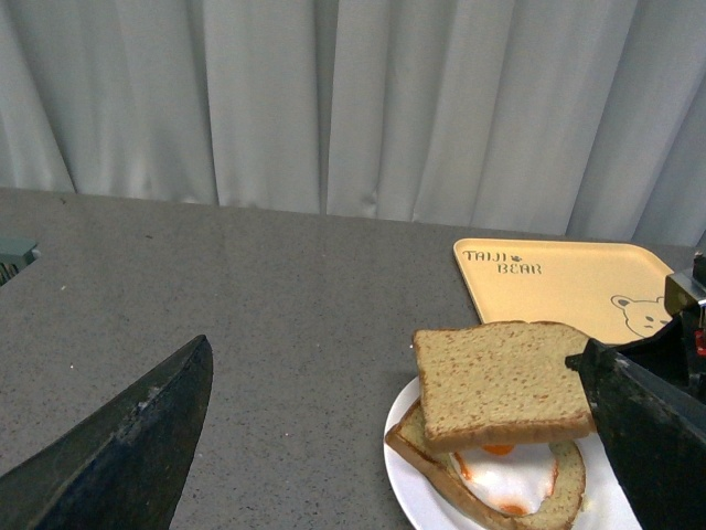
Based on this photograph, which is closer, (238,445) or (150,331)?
(238,445)

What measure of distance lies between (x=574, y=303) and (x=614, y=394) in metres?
0.534

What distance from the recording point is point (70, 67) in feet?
2.139

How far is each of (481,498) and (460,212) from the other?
0.481 m

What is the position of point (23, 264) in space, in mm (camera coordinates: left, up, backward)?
(444, 10, -590)

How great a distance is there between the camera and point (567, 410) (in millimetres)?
299

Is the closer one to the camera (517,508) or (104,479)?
(104,479)

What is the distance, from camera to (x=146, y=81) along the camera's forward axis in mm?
628

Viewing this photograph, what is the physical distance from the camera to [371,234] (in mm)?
699

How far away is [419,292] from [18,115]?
67.4 centimetres

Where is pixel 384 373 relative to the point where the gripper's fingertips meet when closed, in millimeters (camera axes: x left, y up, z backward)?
(-22, -84, -341)

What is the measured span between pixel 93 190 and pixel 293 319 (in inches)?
20.03

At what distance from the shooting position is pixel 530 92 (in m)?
0.603

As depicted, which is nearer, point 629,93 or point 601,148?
point 629,93

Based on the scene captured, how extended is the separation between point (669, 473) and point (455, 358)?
28.3 cm

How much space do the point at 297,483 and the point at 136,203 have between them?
0.597 m

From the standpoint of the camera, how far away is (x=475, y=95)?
60.4 cm

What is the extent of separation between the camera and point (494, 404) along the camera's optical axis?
1.034 ft

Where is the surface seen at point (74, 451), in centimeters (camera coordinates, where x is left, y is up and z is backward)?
(4.1, -2.6, -6.4)

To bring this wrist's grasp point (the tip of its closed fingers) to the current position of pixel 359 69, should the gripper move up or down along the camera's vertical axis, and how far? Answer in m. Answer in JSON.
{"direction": "up", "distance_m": 0.293}

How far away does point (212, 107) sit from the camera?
65.5 centimetres

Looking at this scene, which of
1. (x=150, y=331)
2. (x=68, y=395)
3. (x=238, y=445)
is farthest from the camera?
(x=150, y=331)

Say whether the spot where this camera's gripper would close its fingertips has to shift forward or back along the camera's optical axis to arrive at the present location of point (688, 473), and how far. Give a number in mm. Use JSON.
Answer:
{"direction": "back", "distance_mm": 31}

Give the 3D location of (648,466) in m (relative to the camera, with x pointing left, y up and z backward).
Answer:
(-0.054, -0.035, -0.079)

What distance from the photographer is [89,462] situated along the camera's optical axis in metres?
0.062

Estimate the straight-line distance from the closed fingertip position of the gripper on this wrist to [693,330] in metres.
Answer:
0.240

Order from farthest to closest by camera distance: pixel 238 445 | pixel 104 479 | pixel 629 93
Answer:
pixel 629 93 → pixel 238 445 → pixel 104 479
